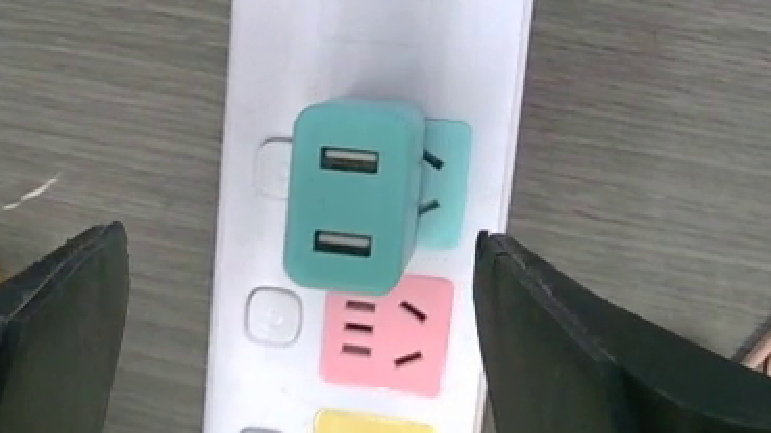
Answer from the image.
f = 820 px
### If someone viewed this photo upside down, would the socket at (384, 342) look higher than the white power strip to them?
No

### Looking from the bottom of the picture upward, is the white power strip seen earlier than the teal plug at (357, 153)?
Yes

